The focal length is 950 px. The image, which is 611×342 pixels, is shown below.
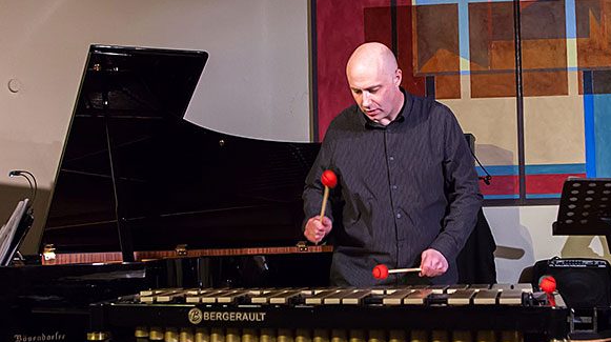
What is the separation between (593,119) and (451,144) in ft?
9.59

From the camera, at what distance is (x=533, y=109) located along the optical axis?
5.95 m

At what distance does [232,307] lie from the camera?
287 cm

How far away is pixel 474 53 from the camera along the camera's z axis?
605cm

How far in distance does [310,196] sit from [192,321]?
668 mm

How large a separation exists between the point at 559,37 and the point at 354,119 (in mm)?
3043

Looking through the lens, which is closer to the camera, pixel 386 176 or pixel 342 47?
pixel 386 176

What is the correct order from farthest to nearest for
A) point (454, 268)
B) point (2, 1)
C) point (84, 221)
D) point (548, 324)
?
point (2, 1) → point (84, 221) → point (454, 268) → point (548, 324)

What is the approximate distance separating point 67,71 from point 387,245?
317 centimetres

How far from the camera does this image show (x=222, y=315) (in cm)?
289

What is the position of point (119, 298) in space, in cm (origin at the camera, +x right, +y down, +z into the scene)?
(-67, 46, 356)

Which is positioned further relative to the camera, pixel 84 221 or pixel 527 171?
pixel 527 171

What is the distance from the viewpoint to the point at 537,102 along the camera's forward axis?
5.95 metres

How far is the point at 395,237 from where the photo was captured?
322cm

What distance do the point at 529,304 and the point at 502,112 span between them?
11.6ft

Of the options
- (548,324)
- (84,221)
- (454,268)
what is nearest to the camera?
(548,324)

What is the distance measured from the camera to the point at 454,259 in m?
3.17

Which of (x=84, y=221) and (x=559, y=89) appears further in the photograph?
(x=559, y=89)

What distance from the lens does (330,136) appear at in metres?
3.40

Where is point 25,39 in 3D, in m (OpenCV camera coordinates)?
(-1.58, -0.75, 5.64)

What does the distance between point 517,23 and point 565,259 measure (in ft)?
5.31

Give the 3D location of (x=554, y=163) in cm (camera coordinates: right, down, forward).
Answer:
(159, -5, 591)

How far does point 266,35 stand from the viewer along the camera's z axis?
6397 mm
